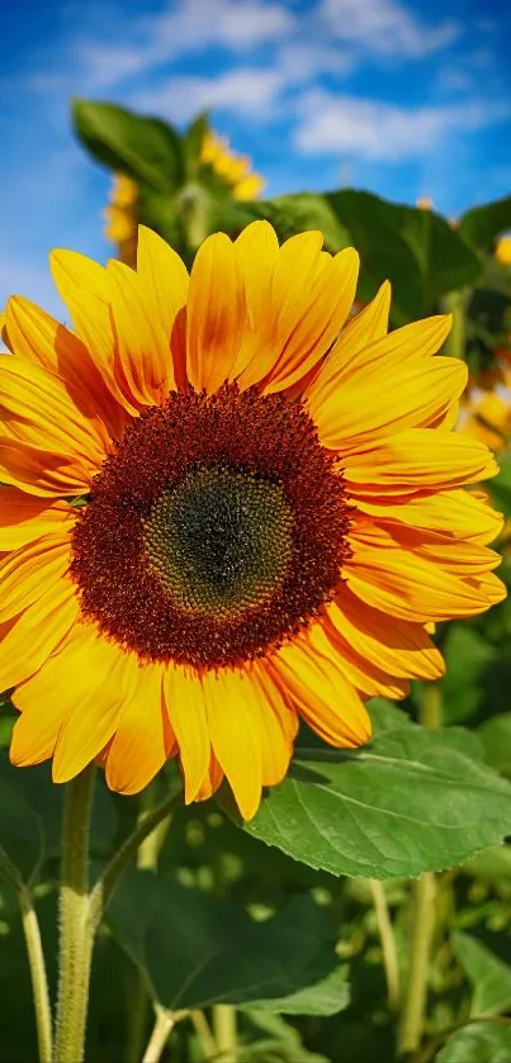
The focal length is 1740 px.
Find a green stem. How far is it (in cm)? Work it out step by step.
Location: (421, 921)
Edge pixels: (411, 1050), (434, 683)
Size in pixels = √((434 − 411)² + (1050 − 683)²) = 368 px
Real size ≈ 16.8 cm
Distance from the camera = focal length × real size ÷ size in pixels = 1740 × 16.8 ÷ 368 = 79.4 cm
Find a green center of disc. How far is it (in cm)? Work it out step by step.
Location: (221, 540)
Edge pixels: (183, 608), (256, 477)
Size in pixels = √((256 − 183)² + (608 − 477)²) = 150 px
Real size ≈ 5.1 cm
Distance from the camera = focal length × real size ÷ size in pixels = 1740 × 5.1 ÷ 150 = 59.2 cm
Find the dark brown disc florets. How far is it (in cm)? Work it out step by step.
Location: (211, 528)
Edge pixels: (119, 640), (307, 414)
Size in pixels = √((307 − 119)² + (640 − 414)²) = 294 px
Real size ≈ 9.8 cm
Distance from the camera = focal length × real size ÷ size in pixels = 1740 × 9.8 ÷ 294 = 58.0 cm
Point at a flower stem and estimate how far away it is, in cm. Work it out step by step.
Location: (127, 855)
Edge pixels: (91, 920), (179, 789)
Size in pixels = √((179 − 91)² + (920 − 789)²) = 158 px
Real size ≈ 5.2 cm
Distance from the camera = focal length × real size ÷ size in pixels = 1740 × 5.2 ÷ 158 = 57.3 cm
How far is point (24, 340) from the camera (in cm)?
52.1
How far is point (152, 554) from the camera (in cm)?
58.5
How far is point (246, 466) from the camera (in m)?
0.580
